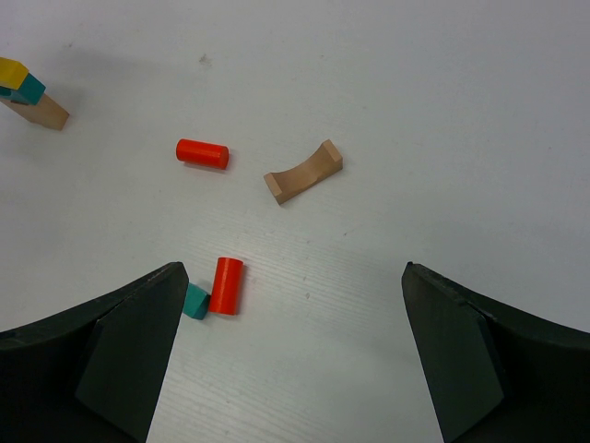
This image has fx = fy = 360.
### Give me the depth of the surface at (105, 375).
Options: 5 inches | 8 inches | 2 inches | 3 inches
3 inches

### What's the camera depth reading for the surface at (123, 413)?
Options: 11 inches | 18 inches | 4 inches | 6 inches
4 inches

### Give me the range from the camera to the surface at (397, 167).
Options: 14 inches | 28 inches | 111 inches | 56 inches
14 inches

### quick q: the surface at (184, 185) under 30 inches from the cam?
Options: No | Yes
Yes

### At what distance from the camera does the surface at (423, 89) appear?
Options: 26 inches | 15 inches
15 inches

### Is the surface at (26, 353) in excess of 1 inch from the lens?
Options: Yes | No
Yes

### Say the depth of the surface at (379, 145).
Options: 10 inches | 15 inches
15 inches

